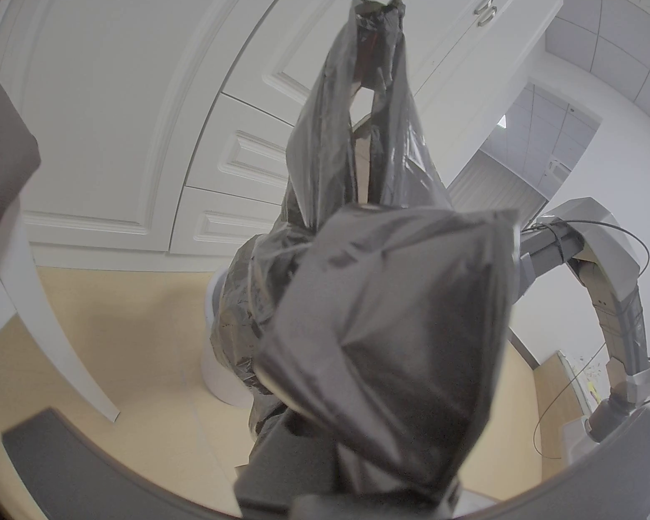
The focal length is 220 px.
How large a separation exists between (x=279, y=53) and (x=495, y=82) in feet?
2.67

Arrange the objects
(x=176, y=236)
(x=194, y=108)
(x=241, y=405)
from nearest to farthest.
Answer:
(x=194, y=108) < (x=241, y=405) < (x=176, y=236)

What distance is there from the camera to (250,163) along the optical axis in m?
0.40

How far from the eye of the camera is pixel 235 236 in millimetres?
527

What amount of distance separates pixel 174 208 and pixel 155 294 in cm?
21.7

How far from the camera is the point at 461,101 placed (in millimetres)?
514

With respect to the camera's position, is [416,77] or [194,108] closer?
[194,108]

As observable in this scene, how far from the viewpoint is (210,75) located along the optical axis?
0.792 ft

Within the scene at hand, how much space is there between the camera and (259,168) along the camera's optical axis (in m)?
0.42

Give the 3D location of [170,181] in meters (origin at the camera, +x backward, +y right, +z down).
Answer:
(-0.339, -0.287, -0.138)

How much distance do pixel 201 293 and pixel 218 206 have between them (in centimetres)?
23.7

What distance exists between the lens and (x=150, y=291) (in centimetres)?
44.0

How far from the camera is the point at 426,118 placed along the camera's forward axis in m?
0.52

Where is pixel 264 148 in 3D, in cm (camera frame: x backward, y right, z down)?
(-38.8, -12.3, -21.6)

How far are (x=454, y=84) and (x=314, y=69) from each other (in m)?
0.46

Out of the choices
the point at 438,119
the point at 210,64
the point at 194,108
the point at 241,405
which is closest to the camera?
the point at 210,64

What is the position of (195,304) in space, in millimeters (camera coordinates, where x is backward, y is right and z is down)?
(-494, -321, 113)

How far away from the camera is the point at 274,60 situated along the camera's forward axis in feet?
0.87

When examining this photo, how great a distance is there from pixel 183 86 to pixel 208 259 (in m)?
0.41

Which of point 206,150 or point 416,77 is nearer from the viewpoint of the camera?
point 206,150

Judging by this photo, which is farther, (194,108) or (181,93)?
(194,108)

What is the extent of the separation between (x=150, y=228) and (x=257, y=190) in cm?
24.5

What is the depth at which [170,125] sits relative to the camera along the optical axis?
269 millimetres
